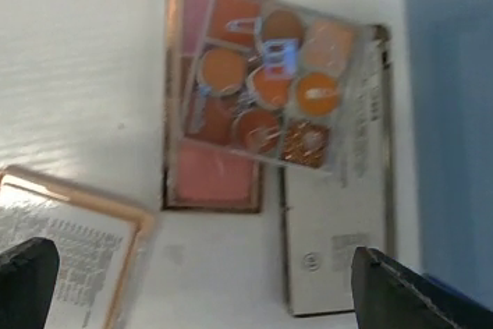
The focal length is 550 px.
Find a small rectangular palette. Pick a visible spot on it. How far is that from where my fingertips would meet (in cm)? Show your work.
Where the fingertips would meet: pixel (200, 256), depth: about 14.9 cm
Small rectangular palette: pixel (273, 67), depth: about 22.7 cm
Forward = object depth - fingertip depth = 22.7 - 14.9 = 7.8 cm
Right of the fingertips: about 2.7 cm
Down from the fingertips: about -6.9 cm
Straight-line distance = sqrt(forward^2 + right^2 + down^2) = sqrt(7.8^2 + 2.7^2 + (-6.9)^2) = 10.8 cm
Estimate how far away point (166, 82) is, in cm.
23.9
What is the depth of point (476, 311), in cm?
9.5
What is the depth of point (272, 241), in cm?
25.4
